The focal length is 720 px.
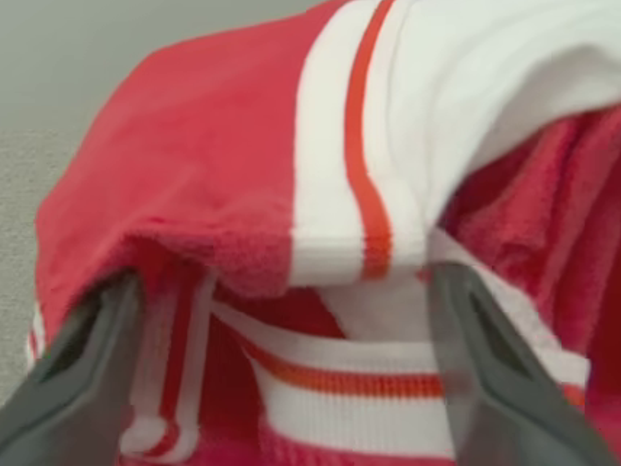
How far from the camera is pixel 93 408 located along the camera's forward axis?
0.270 ft

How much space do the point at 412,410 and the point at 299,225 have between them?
32 mm

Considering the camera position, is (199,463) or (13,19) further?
(13,19)

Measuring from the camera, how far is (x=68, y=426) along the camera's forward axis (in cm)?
7.8

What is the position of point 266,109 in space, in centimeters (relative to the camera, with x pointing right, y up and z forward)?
(-0.8, 2.1, 12.4)

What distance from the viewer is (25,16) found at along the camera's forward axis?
749 millimetres

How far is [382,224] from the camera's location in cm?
9.6

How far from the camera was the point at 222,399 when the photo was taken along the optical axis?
4.61 inches

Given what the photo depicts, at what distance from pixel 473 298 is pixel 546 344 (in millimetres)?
23

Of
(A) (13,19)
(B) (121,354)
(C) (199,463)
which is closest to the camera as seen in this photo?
(B) (121,354)

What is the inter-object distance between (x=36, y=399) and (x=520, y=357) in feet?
0.189

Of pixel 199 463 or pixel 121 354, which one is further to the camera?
pixel 199 463

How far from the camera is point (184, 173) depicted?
11.1 centimetres

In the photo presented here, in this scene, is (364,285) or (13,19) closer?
(364,285)

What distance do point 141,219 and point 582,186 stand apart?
0.210 feet

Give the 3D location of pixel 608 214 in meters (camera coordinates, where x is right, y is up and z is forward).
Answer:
(0.046, 0.003, 0.113)

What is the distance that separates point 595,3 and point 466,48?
22mm

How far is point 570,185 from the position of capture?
108 millimetres

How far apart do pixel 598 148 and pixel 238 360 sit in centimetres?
6.4

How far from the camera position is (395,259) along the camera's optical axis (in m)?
0.095

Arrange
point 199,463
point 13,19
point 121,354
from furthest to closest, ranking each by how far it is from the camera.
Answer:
point 13,19, point 199,463, point 121,354

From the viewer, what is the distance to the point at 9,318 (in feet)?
0.840

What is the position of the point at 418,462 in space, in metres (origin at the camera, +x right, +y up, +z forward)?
(0.015, -0.032, 0.103)
